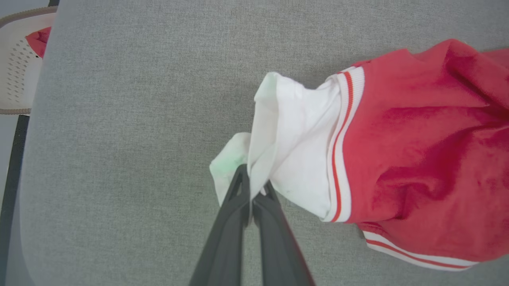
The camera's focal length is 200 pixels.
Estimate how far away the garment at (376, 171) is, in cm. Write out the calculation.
Physical size ≈ 15.6 cm
Opposite edges: (376, 58), (376, 250)
Size in the image = 250 − 58 = 192 px
Distance = focal length × physical size ÷ size in the image = 200 × 15.6 ÷ 192 = 16.2 cm
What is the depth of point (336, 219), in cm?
14.1
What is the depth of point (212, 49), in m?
0.196
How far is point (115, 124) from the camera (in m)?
0.183
